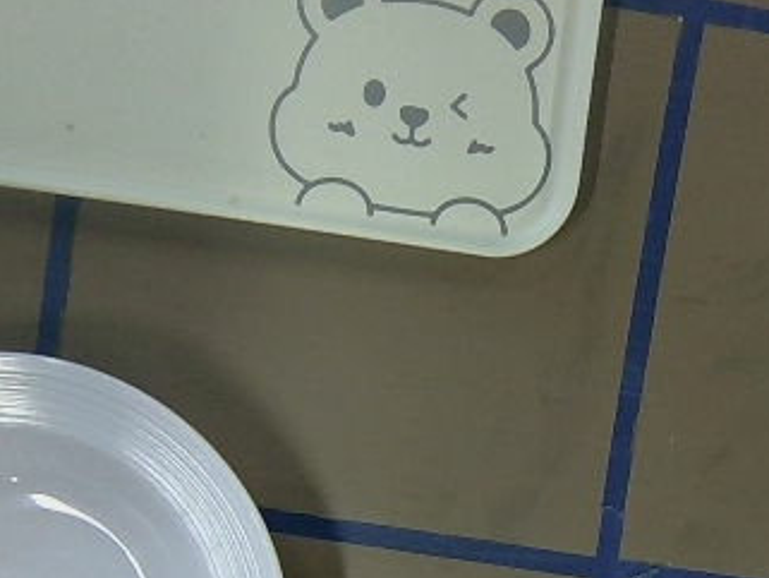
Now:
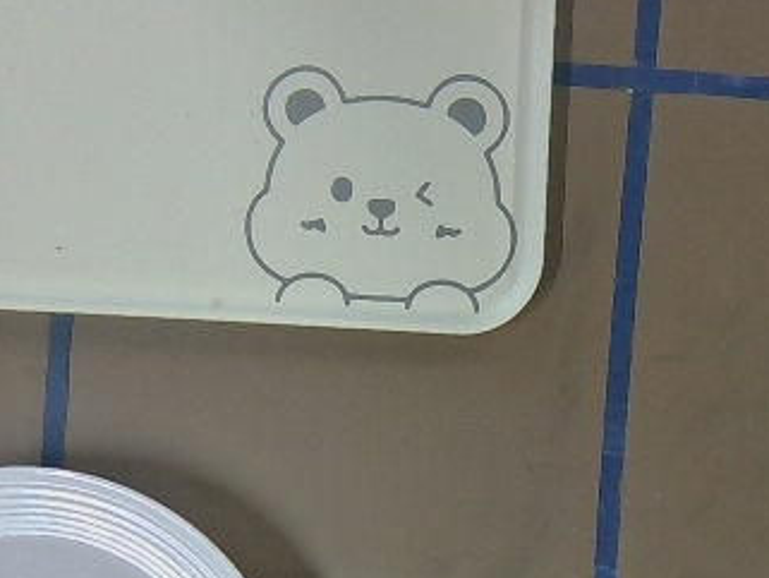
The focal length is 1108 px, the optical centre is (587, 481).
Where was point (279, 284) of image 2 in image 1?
[300, 186]
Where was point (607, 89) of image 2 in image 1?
[657, 15]
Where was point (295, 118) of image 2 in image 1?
[331, 13]
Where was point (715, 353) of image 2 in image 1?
[743, 300]
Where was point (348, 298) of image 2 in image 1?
[372, 208]
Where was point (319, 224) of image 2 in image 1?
[348, 127]
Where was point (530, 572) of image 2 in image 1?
[537, 507]
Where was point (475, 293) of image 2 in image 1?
[504, 215]
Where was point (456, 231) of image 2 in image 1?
[489, 148]
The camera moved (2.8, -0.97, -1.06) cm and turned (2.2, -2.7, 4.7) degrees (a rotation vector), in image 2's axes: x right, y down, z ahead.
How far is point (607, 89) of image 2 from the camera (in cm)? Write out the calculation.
Match in image 1: (657, 15)
Lens distortion: small
Corrected for the turn = (657, 15) rotated by (-2.2, 2.7, -4.7) degrees = (672, 57)
Shift in x = 672 − 607 = 65 px
Pixels from centre = 672 − 587 = 85 px
Depth = (focal length × move right − pixels from centre × move ahead) ÷ shift = (1108 × 2.8 − 85 × (-1.06)) ÷ 65 = (3102.4 − (-90.1)) ÷ 65 = 3192.5 ÷ 65 = 49.1 cm
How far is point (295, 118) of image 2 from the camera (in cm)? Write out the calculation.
Match in image 1: (331, 13)
Lens distortion: small
Corrected for the turn = (331, 13) rotated by (-2.2, 2.7, -4.7) degrees = (354, 87)
Shift in x = 354 − 295 = 59 px
Pixels from centre = 354 − 587 = -233 px
Depth = (focal length × move right − pixels from centre × move ahead) ÷ shift = (1108 × 2.8 − (-233) × (-1.06)) ÷ 59 = (3102.4 − 246.98) ÷ 59 = 2855.42 ÷ 59 = 48.4 cm
